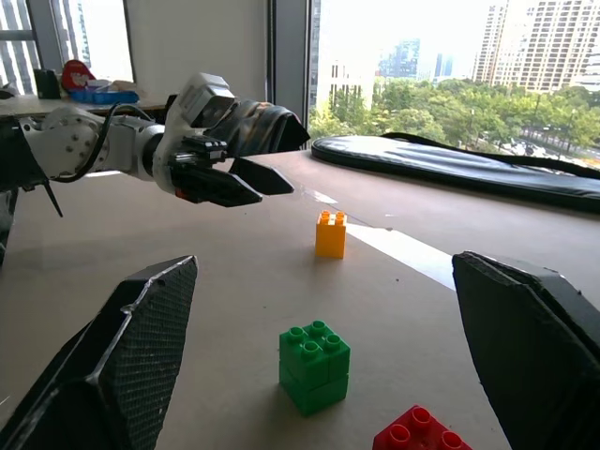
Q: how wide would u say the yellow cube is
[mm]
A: 30
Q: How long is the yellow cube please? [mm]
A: 47
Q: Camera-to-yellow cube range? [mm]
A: 388
